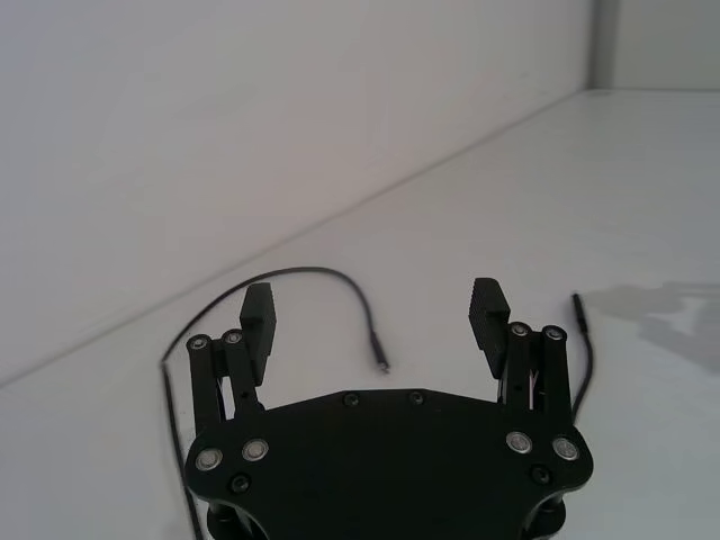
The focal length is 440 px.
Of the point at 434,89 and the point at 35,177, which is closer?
the point at 35,177

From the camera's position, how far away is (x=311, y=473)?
0.097 metres

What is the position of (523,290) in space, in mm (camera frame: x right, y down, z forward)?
(135, 16, 363)

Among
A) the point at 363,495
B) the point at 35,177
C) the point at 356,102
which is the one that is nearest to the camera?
the point at 363,495

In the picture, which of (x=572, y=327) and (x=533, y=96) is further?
(x=533, y=96)

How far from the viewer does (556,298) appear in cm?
34.3

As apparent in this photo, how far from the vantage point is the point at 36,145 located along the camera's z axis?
381 millimetres

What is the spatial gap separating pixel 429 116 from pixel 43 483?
62.2cm

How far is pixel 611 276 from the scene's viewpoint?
345 mm

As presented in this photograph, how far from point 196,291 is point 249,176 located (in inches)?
5.93

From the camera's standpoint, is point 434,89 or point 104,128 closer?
point 104,128

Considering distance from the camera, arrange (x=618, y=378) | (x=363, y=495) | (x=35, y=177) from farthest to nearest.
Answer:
(x=35, y=177), (x=618, y=378), (x=363, y=495)

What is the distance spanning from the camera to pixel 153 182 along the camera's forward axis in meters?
0.453

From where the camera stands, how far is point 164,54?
1.383 ft

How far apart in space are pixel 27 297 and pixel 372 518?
45.6 cm

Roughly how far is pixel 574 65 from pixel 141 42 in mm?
759

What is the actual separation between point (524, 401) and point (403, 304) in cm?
27.0

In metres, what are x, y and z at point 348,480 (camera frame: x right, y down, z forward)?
(-0.002, 0.045, 0.095)

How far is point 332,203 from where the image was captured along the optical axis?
61.5 cm

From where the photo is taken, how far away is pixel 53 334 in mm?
441

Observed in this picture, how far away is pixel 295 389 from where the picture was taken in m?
0.343

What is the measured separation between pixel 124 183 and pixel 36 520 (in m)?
0.291

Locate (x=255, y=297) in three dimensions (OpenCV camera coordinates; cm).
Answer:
(-3.8, 1.0, 16.3)
